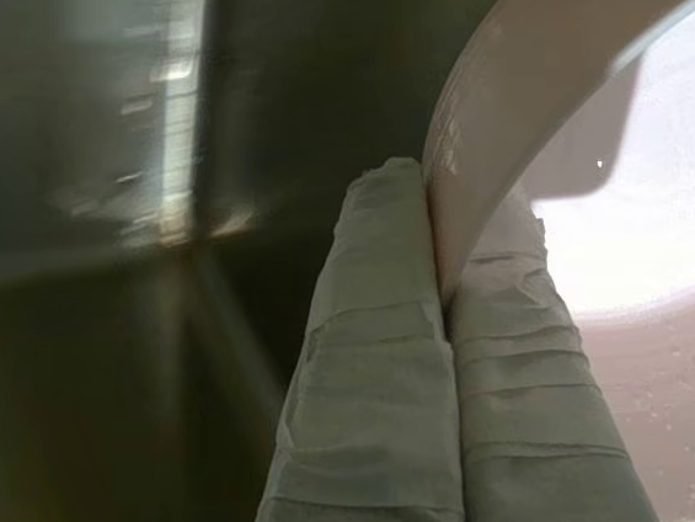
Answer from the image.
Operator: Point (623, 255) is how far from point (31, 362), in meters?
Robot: 0.276 meters
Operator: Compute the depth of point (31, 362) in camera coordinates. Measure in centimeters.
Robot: 36.2 centimeters
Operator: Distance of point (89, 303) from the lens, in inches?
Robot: 15.0 inches
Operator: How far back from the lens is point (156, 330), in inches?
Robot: 15.2 inches
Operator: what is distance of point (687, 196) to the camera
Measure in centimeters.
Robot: 18.5 centimeters
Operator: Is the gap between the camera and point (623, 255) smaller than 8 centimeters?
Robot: nope
